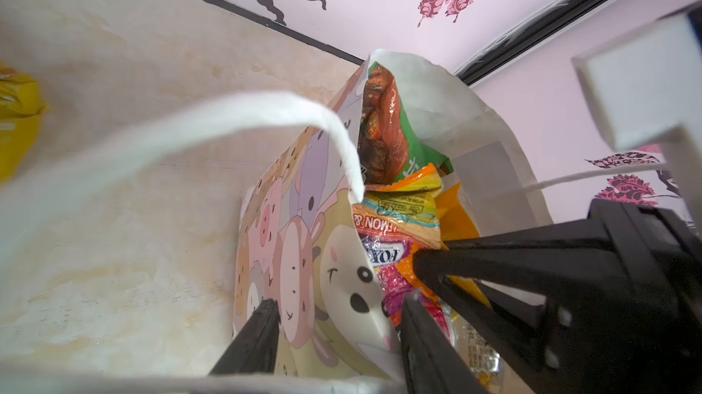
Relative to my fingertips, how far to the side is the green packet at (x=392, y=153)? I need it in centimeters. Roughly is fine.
right: 4
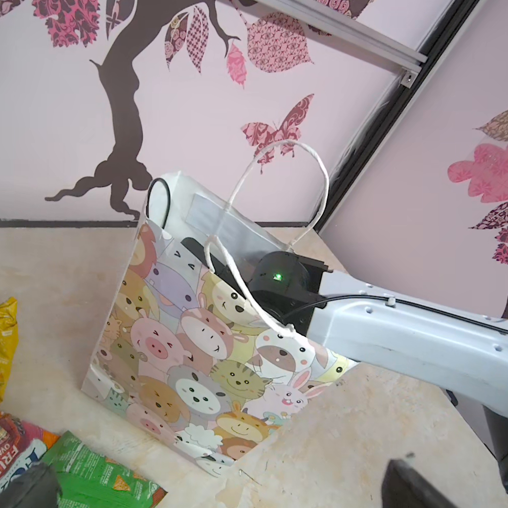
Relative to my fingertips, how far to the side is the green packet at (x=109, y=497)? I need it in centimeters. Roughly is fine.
left: 10
